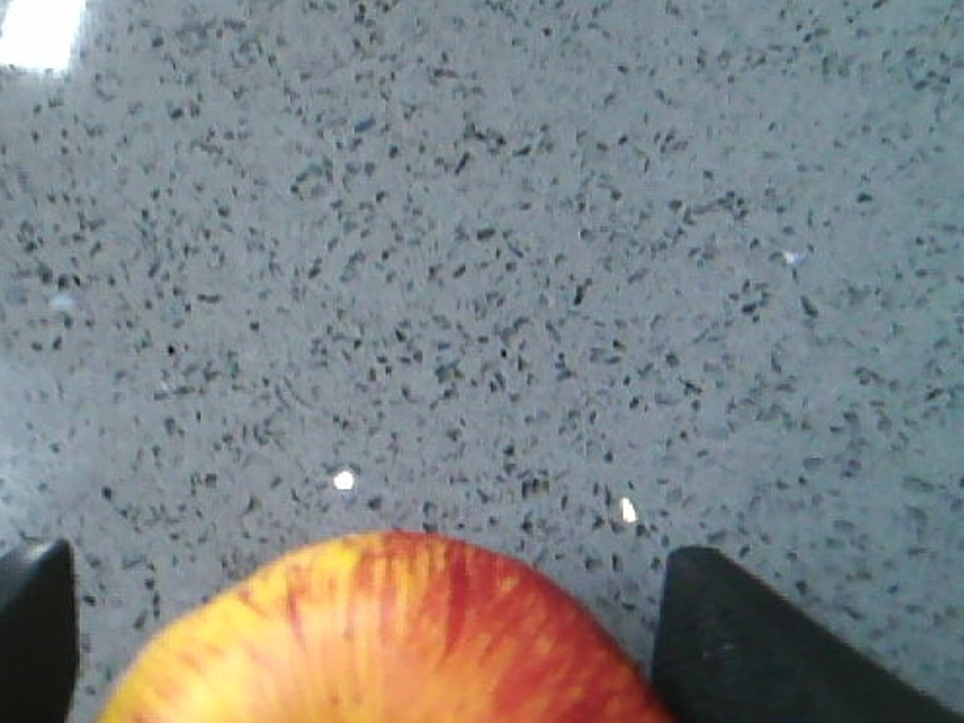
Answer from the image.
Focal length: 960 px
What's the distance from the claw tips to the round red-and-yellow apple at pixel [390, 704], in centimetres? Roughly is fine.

3

